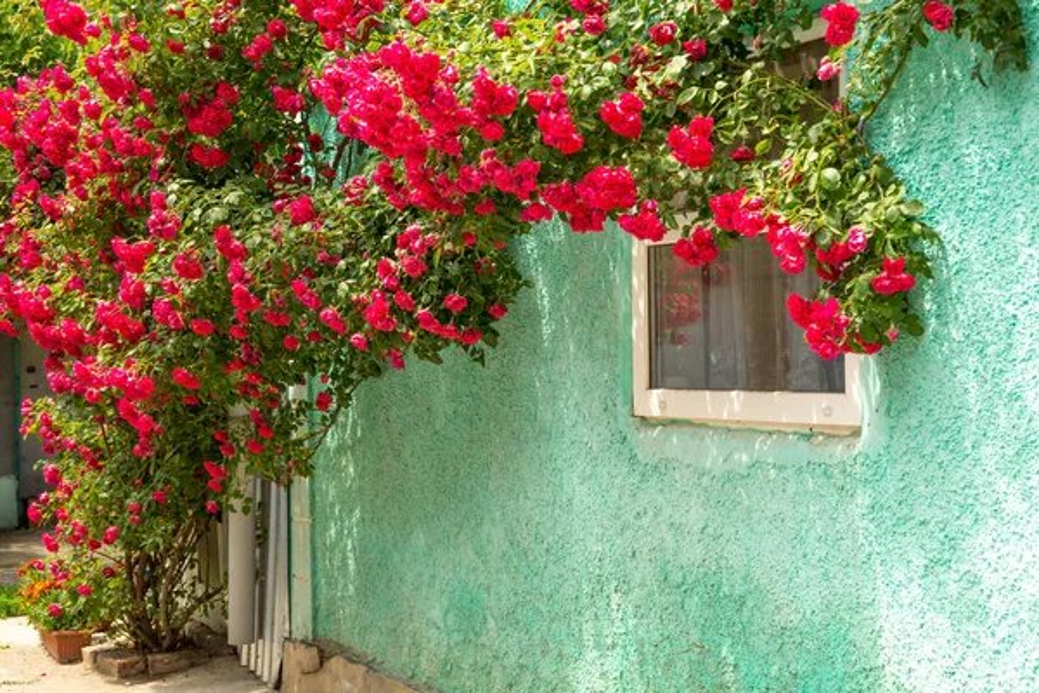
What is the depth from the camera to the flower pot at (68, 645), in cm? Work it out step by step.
Edge pixels: (40, 639), (92, 639)
Real span across the line of sight ~ 32.9 cm
Span in the image = 92 - 40 = 52 px
Focal length ~ 1280 px
Depth = focal length * real span / span in the image = 1280 * 32.9 / 52 = 809.8 cm
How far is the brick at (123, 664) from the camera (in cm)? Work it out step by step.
Edge pixels: (94, 664), (146, 664)
Real span across the line of sight ~ 30.9 cm
Span in the image = 146 - 94 = 52 px
Depth = focal length * real span / span in the image = 1280 * 30.9 / 52 = 760.6 cm
